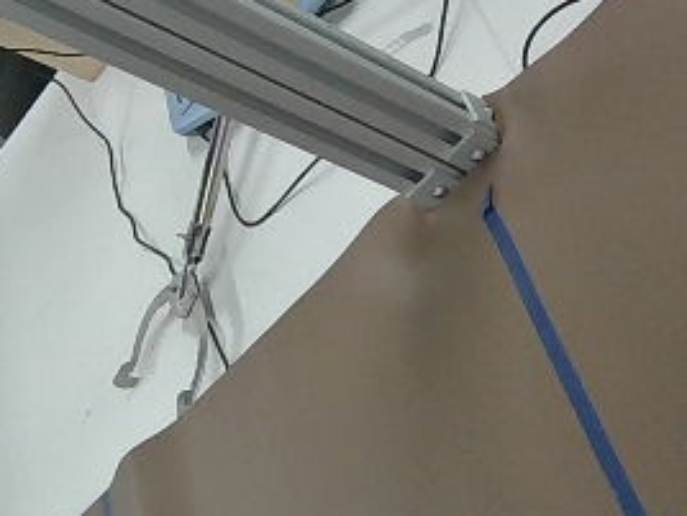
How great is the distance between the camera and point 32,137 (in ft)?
4.749

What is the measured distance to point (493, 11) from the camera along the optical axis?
0.876m

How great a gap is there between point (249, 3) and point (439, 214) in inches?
7.65

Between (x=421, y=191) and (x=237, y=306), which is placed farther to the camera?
(x=237, y=306)

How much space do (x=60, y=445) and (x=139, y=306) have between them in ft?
0.557

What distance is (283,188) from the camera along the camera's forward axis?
1.015 m

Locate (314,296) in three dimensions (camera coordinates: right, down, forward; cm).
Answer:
(-1.9, 2.5, 76.8)

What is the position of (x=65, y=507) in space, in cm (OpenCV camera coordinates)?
(-26.8, 23.9, 113.8)

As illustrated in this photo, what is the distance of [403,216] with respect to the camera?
0.720 meters

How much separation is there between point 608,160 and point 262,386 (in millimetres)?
284

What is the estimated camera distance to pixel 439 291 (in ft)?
2.241

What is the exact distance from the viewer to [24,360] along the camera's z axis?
1289 mm

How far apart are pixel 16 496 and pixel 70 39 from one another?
78.8 centimetres

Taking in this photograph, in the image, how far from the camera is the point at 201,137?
1.134 m

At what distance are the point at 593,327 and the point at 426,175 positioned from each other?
138 millimetres

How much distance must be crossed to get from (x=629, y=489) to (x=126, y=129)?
825 mm

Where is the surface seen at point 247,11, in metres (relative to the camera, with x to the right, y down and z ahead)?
(-0.046, -0.118, 0.561)

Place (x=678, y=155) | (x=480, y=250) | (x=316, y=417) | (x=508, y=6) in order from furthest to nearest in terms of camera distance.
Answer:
(x=508, y=6)
(x=316, y=417)
(x=480, y=250)
(x=678, y=155)

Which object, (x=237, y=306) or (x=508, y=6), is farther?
(x=237, y=306)

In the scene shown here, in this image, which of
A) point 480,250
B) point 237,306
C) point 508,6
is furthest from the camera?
point 237,306

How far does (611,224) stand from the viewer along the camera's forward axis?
0.606 metres

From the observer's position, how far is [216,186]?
1.046m
